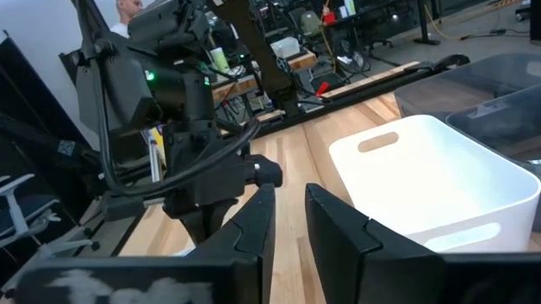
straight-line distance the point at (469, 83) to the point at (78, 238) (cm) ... 291.9
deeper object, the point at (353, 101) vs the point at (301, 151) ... point at (353, 101)
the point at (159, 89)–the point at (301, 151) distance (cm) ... 40.2
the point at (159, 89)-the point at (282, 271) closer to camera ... point at (159, 89)
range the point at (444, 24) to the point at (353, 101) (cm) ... 504.5
